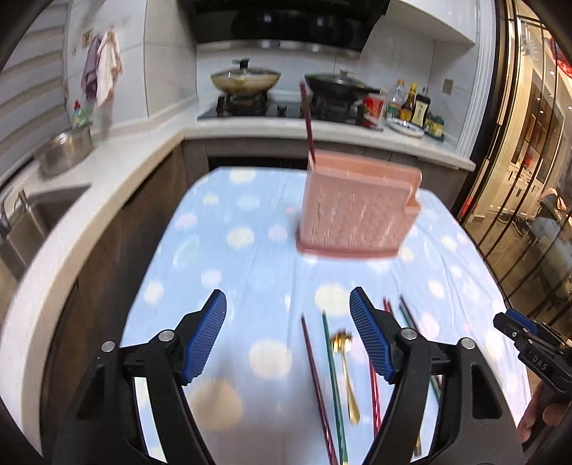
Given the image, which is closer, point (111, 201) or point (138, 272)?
point (111, 201)

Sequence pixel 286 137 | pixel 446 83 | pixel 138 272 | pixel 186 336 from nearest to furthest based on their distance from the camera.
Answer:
pixel 186 336 < pixel 138 272 < pixel 286 137 < pixel 446 83

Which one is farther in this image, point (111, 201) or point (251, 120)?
point (251, 120)

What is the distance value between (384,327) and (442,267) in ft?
1.218

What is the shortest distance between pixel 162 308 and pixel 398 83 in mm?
1465

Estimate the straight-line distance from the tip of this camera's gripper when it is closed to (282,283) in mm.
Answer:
174

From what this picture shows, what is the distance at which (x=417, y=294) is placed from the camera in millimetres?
298

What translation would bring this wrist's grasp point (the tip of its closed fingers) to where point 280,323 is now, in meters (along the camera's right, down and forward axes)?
(-0.007, 0.078, 0.125)

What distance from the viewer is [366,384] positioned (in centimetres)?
19.9

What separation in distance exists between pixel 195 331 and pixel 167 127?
0.825 m

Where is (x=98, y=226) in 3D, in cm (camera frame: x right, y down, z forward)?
(-34.7, -1.0, 29.6)

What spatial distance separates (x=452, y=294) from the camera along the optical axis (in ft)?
0.973

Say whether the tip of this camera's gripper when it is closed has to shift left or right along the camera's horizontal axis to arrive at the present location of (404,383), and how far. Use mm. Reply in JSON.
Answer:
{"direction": "right", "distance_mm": 37}

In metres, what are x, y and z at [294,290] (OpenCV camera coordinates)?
(0.011, 0.080, 0.295)

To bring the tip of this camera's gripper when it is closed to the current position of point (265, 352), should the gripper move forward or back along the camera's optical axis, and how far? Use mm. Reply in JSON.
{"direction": "forward", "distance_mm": 95}

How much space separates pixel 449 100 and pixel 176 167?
143.0 cm

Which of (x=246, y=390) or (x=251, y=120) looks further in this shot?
(x=251, y=120)

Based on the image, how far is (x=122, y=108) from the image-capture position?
55.7 cm

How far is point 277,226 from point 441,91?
1.357m

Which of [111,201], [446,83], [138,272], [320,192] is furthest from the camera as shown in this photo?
[446,83]

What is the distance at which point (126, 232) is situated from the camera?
0.411m

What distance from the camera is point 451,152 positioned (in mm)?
807

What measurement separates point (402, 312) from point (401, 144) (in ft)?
2.283

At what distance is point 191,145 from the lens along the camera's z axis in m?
0.703

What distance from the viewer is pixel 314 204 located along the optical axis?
0.285 meters

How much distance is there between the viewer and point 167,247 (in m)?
0.326

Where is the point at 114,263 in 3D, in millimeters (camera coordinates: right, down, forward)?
(-371, 68, 365)
